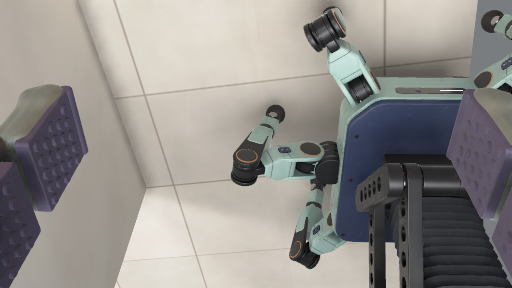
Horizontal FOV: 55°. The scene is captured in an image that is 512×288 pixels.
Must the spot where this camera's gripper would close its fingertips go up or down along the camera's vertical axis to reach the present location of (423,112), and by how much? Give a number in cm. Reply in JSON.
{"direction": "up", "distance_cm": 5.1}

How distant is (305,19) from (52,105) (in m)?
1.03

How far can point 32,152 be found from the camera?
0.375ft

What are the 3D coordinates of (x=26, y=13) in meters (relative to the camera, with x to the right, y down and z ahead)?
(-0.416, -0.236, 0.882)

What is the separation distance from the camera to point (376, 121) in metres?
0.91

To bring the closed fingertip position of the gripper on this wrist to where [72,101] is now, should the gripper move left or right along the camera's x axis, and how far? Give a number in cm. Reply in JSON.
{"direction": "left", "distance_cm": 5.3}

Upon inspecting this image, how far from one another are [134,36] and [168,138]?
29.6 centimetres

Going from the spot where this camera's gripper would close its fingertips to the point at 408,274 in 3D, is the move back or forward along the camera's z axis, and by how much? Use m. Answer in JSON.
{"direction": "forward", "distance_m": 0.552}

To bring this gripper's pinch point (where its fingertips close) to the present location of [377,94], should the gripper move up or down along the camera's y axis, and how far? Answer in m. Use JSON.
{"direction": "up", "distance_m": 0.085}

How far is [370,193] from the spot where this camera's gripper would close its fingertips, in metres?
0.74

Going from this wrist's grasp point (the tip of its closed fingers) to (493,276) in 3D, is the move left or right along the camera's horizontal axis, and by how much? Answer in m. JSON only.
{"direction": "right", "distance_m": 0.354}

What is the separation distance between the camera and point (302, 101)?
4.047ft

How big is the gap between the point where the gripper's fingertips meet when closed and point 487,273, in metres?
0.73

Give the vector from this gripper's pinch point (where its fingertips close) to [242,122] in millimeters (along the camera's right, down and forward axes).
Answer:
(-38, -49, 1136)

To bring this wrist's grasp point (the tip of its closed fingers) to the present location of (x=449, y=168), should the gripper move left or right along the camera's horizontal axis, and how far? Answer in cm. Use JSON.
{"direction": "right", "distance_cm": 28.2}

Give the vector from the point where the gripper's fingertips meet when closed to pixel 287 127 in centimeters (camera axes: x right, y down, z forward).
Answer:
(8.0, -3.6, 114.1)

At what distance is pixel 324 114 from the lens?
125.4cm

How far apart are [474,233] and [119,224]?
80.1 centimetres

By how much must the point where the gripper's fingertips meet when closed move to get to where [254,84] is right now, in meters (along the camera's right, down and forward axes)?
(-0.006, -0.141, 1.070)

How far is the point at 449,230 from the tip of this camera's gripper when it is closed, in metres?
0.76
